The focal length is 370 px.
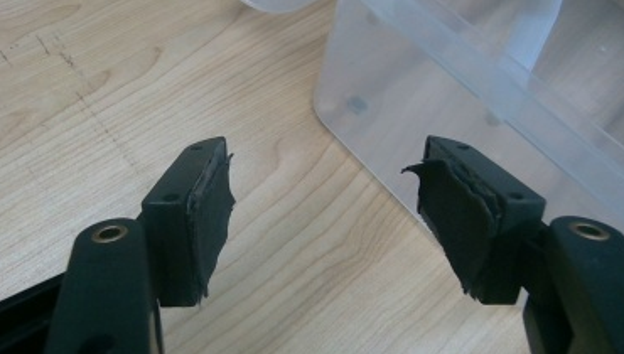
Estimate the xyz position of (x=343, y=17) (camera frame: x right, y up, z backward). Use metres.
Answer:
(0.014, 0.070, -0.160)

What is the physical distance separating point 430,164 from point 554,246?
0.040 metres

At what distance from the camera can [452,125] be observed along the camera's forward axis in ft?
0.482

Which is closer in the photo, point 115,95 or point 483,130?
point 483,130

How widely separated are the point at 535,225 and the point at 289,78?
17.8 cm

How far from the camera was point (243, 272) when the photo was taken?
0.174m

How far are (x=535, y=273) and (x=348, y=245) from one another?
11.7cm

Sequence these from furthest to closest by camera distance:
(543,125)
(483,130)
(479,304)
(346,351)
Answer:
(479,304)
(346,351)
(483,130)
(543,125)

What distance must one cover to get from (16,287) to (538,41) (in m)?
0.221

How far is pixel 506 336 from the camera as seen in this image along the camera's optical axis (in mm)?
184

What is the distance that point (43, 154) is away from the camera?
0.592 ft

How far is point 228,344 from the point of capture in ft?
0.523

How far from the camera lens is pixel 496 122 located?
0.130 m

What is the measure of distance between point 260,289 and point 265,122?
0.094m

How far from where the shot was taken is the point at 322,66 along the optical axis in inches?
7.46

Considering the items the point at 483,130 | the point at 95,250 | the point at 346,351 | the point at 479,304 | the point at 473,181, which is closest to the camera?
the point at 95,250

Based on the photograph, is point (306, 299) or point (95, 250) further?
point (306, 299)

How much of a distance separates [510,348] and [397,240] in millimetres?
73

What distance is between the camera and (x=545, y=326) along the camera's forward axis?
0.071m

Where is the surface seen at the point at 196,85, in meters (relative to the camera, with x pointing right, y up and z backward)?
(-0.069, 0.055, -0.214)

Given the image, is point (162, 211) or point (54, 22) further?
point (54, 22)

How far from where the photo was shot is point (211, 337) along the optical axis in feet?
0.522

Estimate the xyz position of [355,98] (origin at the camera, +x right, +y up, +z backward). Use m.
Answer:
(0.021, 0.039, -0.184)
